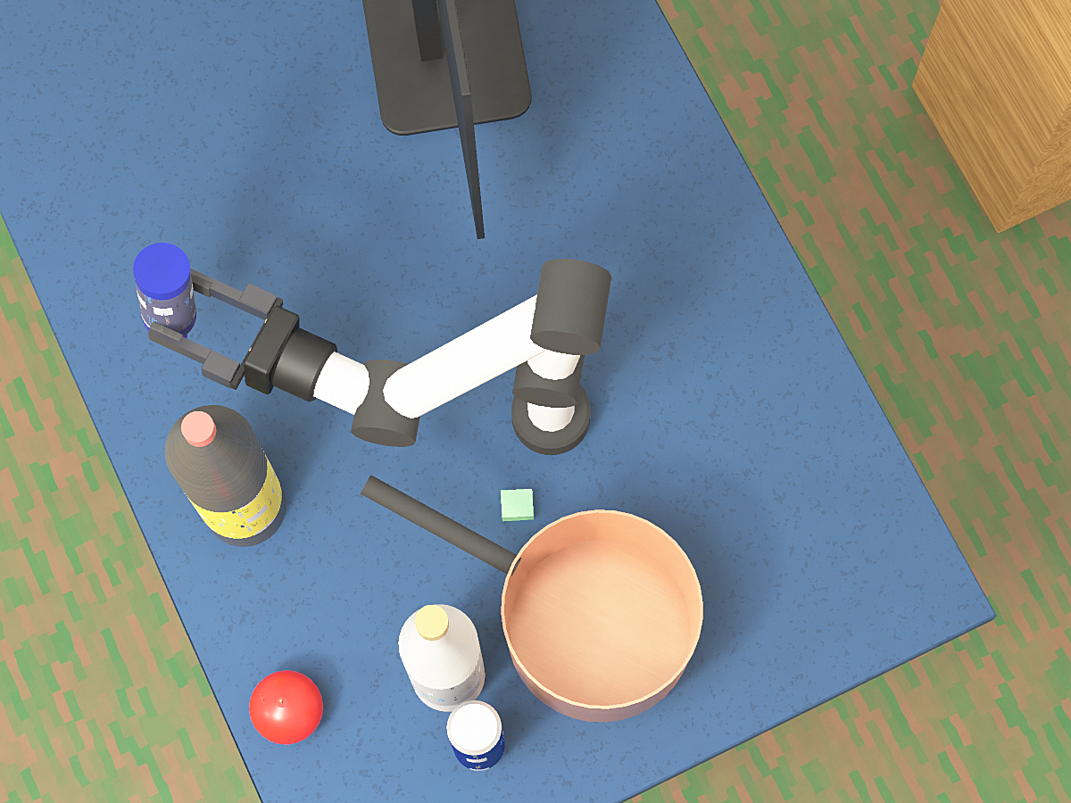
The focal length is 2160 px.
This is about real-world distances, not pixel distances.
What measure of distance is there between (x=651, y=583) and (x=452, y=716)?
0.286m

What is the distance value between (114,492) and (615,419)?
120.1 centimetres

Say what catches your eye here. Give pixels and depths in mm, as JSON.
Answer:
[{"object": "bottle", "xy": [442, 657], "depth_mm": 2017}, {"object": "can", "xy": [476, 735], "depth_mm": 2088}]

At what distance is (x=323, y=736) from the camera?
2.223 metres

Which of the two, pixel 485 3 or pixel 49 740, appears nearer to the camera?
pixel 485 3

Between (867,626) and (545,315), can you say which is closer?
(545,315)

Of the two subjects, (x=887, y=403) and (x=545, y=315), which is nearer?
(x=545, y=315)

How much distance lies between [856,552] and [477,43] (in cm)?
70.9

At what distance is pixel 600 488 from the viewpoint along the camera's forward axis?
229.4 cm

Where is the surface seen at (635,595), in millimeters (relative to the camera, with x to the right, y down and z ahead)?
(105, 202, 2257)

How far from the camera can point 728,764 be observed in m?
3.142

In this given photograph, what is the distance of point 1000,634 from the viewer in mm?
3191

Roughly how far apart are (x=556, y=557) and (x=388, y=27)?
0.637 m

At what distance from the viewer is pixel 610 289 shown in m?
2.357

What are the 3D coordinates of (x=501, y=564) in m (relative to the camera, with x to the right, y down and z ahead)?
(-0.034, 0.162, 2.155)

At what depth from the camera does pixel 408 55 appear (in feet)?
7.964

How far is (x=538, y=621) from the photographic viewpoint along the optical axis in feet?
7.382

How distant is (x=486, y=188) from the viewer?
2392 millimetres
